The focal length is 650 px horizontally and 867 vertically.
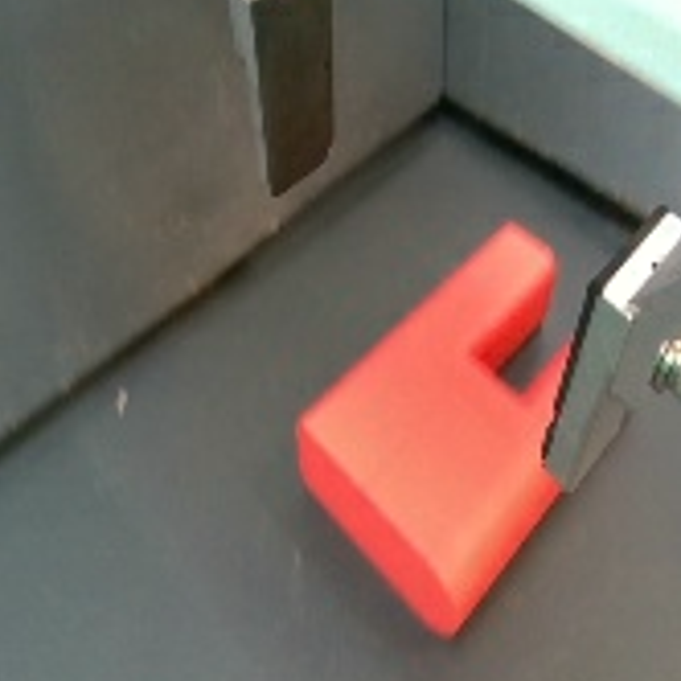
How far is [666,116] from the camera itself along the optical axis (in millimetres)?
255

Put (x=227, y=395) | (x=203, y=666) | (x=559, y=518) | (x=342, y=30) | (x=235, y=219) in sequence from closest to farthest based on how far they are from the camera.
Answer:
(x=203, y=666) < (x=559, y=518) < (x=227, y=395) < (x=235, y=219) < (x=342, y=30)

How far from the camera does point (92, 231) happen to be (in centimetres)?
22.6

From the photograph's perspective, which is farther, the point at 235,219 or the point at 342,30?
the point at 342,30

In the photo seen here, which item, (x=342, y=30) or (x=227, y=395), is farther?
(x=342, y=30)

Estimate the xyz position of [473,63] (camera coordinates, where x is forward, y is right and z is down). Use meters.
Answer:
(0.303, 0.062, -0.096)

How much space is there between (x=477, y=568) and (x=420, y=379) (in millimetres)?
48

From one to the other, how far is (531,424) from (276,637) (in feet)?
0.279

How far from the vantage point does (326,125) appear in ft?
0.604

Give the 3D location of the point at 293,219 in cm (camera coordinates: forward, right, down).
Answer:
(26.9, -1.9, -3.7)

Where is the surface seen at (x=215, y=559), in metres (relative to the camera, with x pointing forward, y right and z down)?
(0.189, -0.037, 0.049)

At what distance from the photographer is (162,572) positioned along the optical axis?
0.188m

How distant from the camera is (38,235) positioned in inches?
8.57

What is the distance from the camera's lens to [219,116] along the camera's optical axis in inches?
9.92

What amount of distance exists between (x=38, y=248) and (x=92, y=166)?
2.8cm

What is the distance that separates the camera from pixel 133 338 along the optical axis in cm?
23.1

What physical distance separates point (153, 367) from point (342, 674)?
0.111 meters

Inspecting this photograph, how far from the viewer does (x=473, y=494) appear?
17.0 centimetres

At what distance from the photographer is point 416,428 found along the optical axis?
0.183m

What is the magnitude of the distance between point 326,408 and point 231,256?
82 millimetres

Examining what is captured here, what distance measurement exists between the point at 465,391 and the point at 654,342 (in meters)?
0.085

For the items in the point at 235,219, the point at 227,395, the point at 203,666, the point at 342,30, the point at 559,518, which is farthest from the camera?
the point at 342,30

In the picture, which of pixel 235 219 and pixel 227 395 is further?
pixel 235 219
